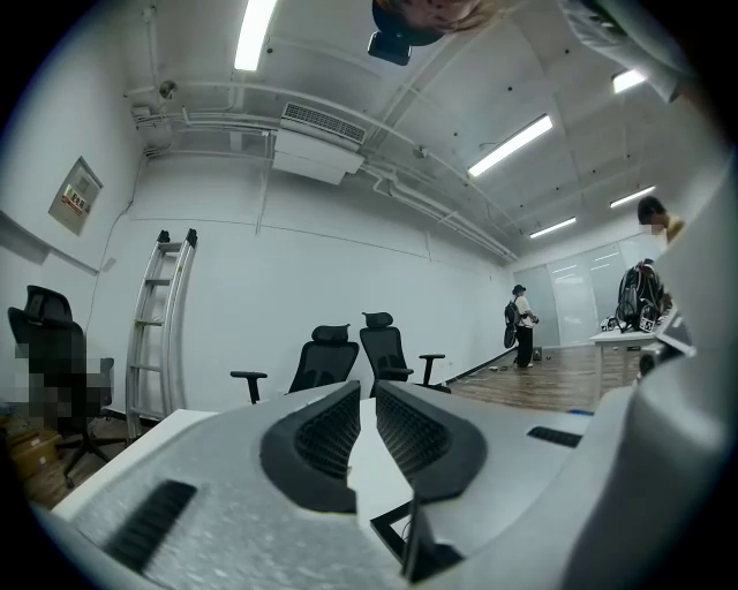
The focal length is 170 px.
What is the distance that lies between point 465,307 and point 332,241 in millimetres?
2765

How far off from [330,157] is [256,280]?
5.162 ft

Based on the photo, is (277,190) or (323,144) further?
(277,190)

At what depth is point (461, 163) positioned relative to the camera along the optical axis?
2.247 m

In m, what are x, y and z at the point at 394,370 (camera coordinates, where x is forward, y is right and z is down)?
(1.149, 0.183, 0.547)

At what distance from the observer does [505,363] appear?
3.190m

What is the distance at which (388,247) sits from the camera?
8.199ft

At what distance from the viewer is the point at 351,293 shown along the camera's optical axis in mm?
2057

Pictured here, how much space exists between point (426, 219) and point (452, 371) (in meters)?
2.849

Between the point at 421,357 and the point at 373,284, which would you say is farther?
the point at 373,284

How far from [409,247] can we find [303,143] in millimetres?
2050

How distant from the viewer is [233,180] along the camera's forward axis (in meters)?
1.548

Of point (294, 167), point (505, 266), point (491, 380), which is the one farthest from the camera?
point (505, 266)

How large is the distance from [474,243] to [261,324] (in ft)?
15.636

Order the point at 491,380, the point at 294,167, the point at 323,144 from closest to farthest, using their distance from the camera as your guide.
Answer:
1. the point at 323,144
2. the point at 294,167
3. the point at 491,380

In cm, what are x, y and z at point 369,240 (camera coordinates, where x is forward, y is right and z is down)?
(236.4, 1.1, -73.1)

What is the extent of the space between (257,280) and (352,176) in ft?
6.326

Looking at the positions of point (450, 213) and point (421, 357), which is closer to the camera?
point (421, 357)

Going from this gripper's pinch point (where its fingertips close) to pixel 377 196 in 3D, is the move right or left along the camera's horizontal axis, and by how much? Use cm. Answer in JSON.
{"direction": "right", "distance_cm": 13.7}

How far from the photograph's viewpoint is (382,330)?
1.641 meters

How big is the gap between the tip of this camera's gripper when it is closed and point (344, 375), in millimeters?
1087

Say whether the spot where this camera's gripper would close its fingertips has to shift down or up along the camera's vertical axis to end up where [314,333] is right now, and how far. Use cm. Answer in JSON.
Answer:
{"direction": "down", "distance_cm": 28.9}

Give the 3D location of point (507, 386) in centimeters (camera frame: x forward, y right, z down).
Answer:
(204.3, 212.1, 144.0)

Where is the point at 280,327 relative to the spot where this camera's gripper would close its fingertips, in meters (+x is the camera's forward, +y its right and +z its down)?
(1.476, -0.872, 0.295)

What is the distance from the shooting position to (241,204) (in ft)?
5.176

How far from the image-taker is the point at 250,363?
137.1 centimetres

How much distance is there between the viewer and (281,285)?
1678 millimetres
